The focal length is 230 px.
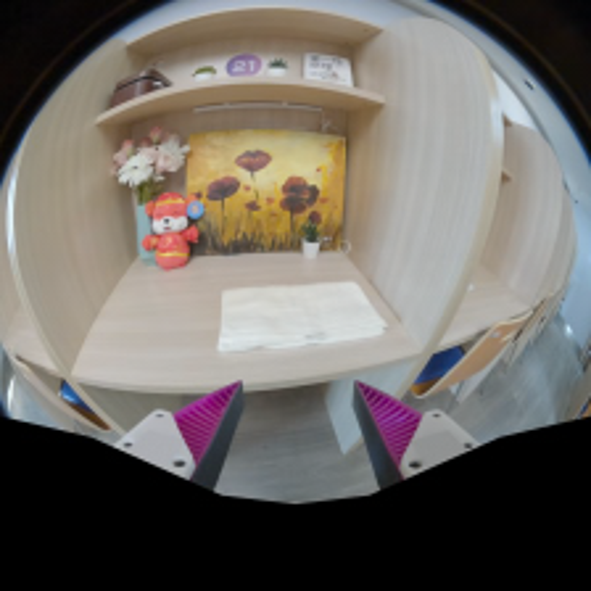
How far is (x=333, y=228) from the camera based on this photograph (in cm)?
72.7

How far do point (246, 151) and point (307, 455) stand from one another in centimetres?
123.0

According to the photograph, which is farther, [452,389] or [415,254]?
[452,389]

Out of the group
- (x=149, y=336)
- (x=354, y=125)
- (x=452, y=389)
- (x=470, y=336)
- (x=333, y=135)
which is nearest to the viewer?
(x=149, y=336)

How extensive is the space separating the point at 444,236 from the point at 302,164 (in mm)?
474

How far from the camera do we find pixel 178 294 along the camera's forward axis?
0.520m

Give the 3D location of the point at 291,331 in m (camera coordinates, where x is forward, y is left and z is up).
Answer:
(0.433, 0.008, -0.069)

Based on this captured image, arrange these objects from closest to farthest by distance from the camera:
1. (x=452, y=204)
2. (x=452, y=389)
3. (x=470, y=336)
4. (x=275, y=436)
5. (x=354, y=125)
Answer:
(x=452, y=204), (x=470, y=336), (x=354, y=125), (x=275, y=436), (x=452, y=389)

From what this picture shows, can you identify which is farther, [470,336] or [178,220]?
[178,220]

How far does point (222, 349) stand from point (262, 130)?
605 mm

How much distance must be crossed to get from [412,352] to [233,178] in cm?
64.8

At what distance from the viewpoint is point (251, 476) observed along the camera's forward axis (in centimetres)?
77.5

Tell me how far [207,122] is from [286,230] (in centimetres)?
45.4

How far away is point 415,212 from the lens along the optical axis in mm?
397

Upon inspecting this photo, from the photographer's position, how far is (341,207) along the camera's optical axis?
0.702m

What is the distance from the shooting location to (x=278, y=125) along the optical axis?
0.578m

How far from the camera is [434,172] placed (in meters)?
0.319

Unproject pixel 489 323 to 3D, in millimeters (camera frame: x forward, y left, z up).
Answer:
(505, -585, -86)

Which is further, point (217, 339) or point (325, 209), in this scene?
point (325, 209)

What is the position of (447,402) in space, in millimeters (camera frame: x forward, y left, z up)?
(1101, -957, -681)

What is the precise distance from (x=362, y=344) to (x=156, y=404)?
2.469 ft

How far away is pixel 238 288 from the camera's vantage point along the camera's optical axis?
0.556 meters

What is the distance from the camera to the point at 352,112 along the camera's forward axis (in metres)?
0.535
